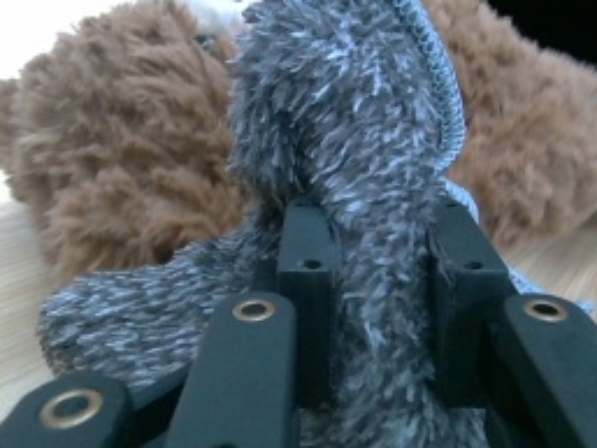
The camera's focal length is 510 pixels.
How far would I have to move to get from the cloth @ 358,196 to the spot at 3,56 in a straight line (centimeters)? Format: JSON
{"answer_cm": 30.3}
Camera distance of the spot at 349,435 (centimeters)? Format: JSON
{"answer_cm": 8.5}
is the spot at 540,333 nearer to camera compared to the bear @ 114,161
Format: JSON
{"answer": true}
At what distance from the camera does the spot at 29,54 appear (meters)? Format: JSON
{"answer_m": 0.324}
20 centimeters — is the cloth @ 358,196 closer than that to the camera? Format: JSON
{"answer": true}
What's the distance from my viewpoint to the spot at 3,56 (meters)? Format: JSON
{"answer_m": 0.318}
